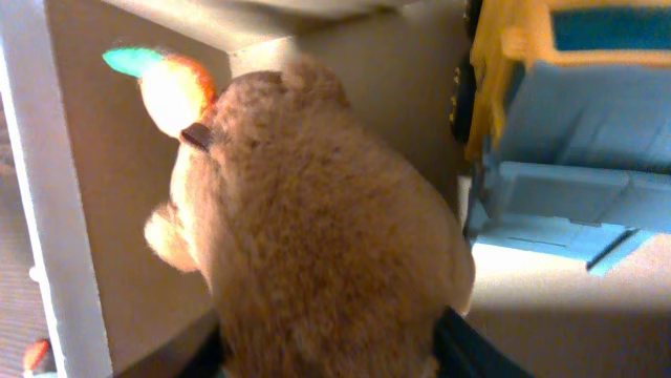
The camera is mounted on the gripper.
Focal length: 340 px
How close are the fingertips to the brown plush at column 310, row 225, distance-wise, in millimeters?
34

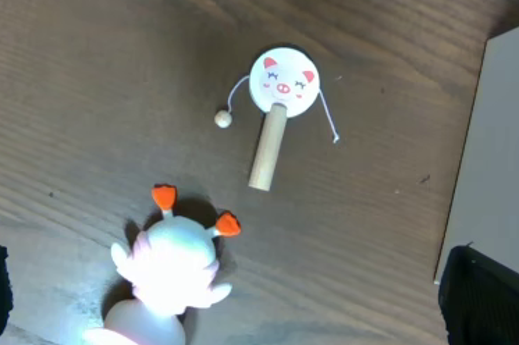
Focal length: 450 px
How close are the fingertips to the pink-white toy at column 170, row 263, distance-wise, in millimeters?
185

